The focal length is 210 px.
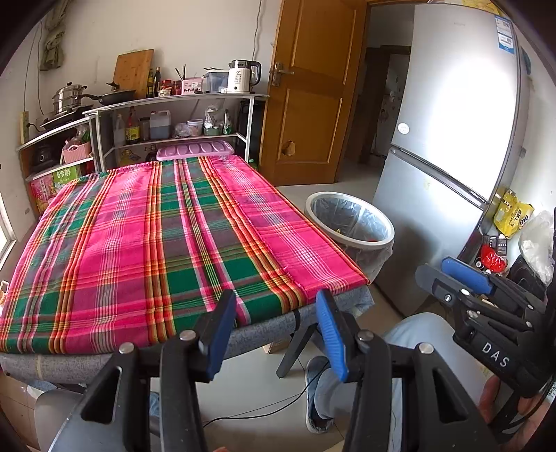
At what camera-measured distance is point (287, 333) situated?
0.23 meters

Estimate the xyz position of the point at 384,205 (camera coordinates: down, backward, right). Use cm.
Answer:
(-14.8, -84.6, 48.2)

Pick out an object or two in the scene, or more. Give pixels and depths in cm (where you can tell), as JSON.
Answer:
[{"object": "silver fridge", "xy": [452, 156]}, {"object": "wooden door", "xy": [309, 104], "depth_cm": 137.4}, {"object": "white bin", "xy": [365, 242]}]

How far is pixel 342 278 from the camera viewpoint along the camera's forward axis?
27.0cm

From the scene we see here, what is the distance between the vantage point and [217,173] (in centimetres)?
51.0

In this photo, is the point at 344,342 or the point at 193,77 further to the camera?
the point at 193,77

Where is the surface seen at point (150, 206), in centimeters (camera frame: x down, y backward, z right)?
(-6.2, -35.9, -23.9)

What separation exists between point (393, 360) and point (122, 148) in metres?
1.82

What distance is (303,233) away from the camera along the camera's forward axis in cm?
34.8

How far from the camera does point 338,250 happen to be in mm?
325

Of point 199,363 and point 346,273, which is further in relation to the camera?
point 346,273

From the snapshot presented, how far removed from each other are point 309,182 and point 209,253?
1671 millimetres

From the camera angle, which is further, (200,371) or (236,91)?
(236,91)

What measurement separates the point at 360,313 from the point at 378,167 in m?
3.31

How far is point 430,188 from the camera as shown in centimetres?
61.2

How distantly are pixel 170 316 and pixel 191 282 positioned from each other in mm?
56

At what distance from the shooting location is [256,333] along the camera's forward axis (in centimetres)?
20.7

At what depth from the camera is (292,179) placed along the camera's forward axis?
1.74m
